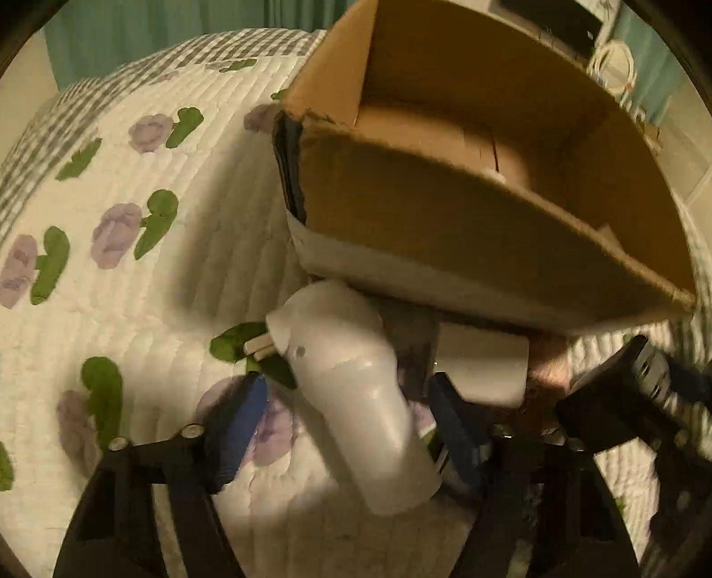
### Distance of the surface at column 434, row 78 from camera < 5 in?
No

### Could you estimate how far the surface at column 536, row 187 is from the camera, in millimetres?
About 188 mm

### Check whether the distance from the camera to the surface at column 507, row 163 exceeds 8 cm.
Yes

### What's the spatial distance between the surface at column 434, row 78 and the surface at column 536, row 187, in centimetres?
About 12.3 cm

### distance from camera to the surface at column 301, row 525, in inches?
About 3.2 in

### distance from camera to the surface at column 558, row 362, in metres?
About 0.144 m

